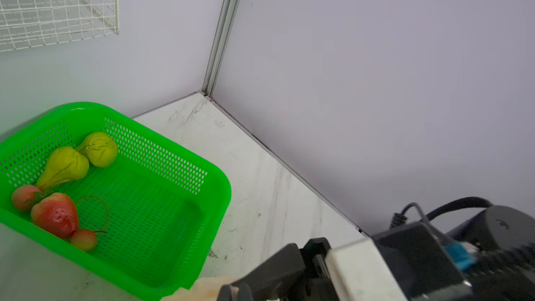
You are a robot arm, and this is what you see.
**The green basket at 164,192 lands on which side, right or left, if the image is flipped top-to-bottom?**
left

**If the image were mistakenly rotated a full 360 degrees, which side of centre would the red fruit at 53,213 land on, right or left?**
left

